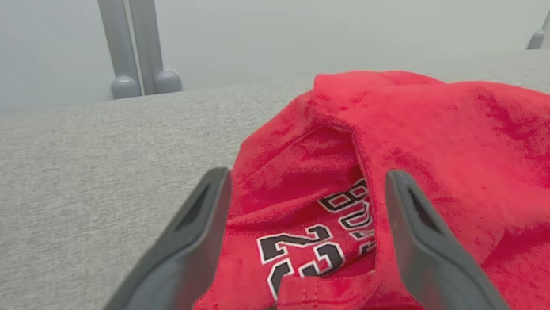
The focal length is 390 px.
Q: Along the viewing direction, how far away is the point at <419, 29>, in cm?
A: 81.2cm
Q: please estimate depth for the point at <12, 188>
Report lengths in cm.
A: 22.6cm
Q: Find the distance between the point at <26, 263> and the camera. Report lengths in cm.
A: 18.4cm
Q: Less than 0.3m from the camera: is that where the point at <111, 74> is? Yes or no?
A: no
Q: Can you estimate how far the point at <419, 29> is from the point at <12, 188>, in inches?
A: 31.5in
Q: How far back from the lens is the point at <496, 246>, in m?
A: 0.143m
